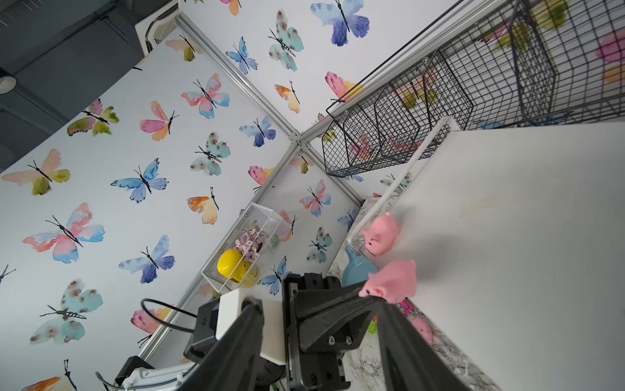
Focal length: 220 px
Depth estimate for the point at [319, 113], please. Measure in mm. 736 mm
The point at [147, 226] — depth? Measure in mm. 692 mm
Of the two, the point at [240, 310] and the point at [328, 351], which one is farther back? the point at [328, 351]
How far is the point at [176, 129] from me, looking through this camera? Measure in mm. 740 mm
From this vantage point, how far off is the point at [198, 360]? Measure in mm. 233 mm
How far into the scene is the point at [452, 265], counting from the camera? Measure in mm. 191 mm
